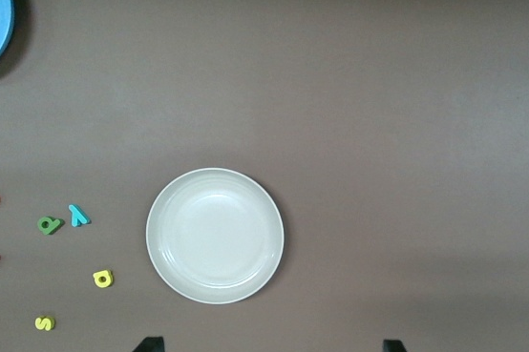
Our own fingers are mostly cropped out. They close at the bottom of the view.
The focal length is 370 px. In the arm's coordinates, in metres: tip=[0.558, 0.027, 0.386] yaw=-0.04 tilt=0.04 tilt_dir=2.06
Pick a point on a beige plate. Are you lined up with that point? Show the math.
Beige plate: pixel (215, 236)
Spot straight below the gripper: (296, 231)
Error right in the image ≈ -0.121 m
Error up in the image ≈ -0.005 m
Image right, in the arm's axes = (cos(yaw), sin(yaw)) = (cos(-0.04), sin(-0.04)) = (0.999, -0.040)
Image up, in the arm's axes = (-sin(yaw), cos(yaw)) = (0.040, 0.999)
Move = error right * image right + error up * image up = -0.121 * (0.999, -0.040) + (-0.005) * (0.040, 0.999) = (-0.121, 0.000) m
New position = tip + move = (0.558, 0.027) + (-0.121, 0.000) = (0.437, 0.027) m
Distance to move = sqrt((-0.121)^2 + 0.000^2) = 0.121 m
Lined up (within 0.02 m)? 0.121 >= 0.02, so no
